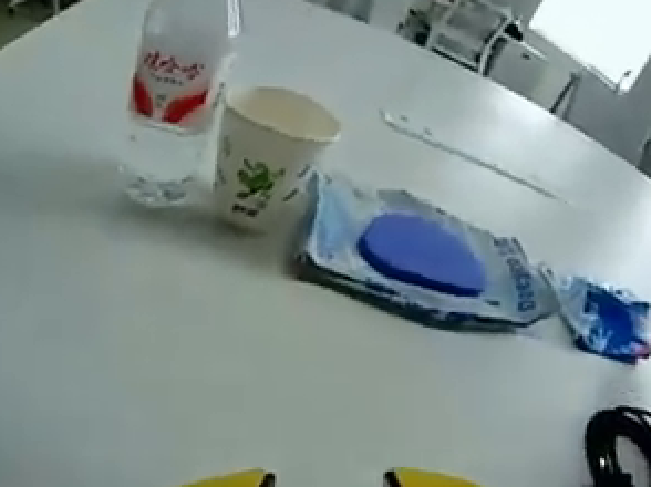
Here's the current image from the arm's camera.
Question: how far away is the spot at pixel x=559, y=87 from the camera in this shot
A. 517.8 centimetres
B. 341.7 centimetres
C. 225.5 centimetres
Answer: B.

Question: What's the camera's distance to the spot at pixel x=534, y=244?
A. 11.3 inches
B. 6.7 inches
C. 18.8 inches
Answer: C.

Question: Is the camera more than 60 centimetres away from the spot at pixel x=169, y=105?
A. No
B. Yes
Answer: A.

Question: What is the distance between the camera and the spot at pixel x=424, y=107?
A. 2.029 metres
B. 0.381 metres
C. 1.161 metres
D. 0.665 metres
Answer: D.

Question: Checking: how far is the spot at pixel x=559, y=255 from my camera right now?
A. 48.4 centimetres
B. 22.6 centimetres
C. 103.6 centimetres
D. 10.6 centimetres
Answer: A.

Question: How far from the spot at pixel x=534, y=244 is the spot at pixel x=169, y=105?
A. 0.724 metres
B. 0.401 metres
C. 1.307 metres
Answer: B.

